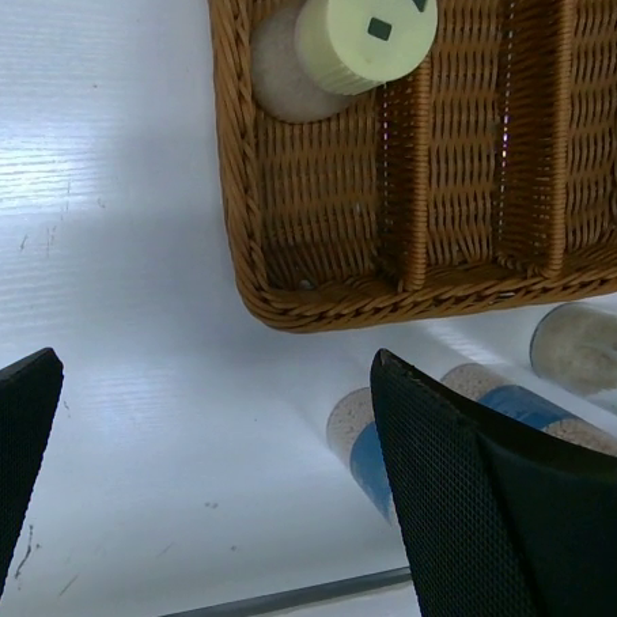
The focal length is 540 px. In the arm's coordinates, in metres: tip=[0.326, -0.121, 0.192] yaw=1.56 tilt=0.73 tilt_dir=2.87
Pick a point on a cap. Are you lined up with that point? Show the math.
Cap: pixel (364, 31)
Going straight down, the gripper lands at: (157, 269)
Error right in the image ~ 0.070 m
Error up in the image ~ 0.107 m
Image right, in the arm's axes = (cos(yaw), sin(yaw)) = (cos(1.56), sin(1.56)) = (0.011, 1.000)
Image up, in the arm's axes = (-sin(yaw), cos(yaw)) = (-1.000, 0.011)
Move = error right * image right + error up * image up = 0.070 * (0.011, 1.000) + 0.107 * (-1.000, 0.011) = (-0.106, 0.071) m
New position = tip + move = (0.326, -0.121) + (-0.106, 0.071) = (0.220, -0.050) m
Distance to move = sqrt((-0.106)**2 + 0.071**2) = 0.128 m
Lined up (within 0.02 m)? 0.128 >= 0.02, so no
